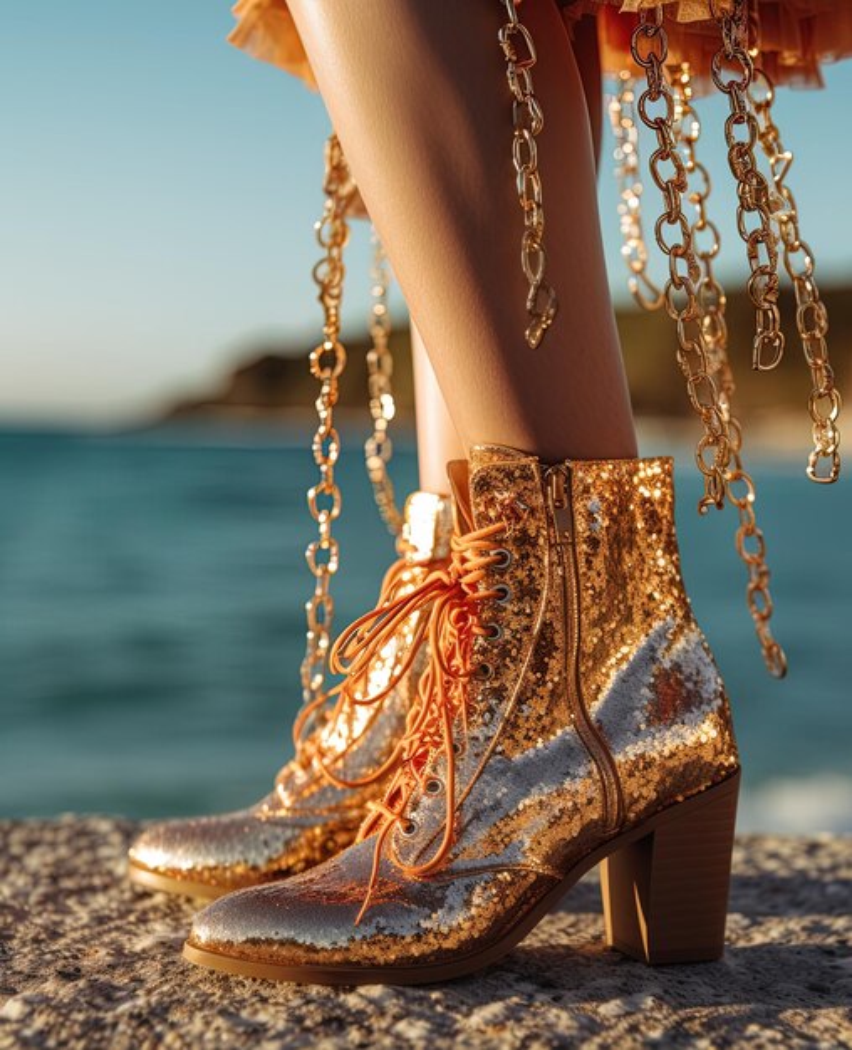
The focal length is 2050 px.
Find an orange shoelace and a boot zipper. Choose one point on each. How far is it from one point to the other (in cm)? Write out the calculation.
Orange shoelace: pixel (435, 688), depth ≈ 91.0 cm
Boot zipper: pixel (572, 638), depth ≈ 89.2 cm
Difference in the image plane ≈ 6.4 cm
Depth difference = 91.0 − 89.2 = 1.8 cm
Total distance = √(difference in the image plane² + depth difference²) = √(6.4² + 1.8²) = 6.6 cm
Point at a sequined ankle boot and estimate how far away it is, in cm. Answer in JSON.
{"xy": [527, 753], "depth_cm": 88.7}
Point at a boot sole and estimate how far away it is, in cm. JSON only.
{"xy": [636, 901], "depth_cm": 93.0}
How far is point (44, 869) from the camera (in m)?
1.188
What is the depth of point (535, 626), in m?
0.888
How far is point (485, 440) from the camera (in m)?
0.897
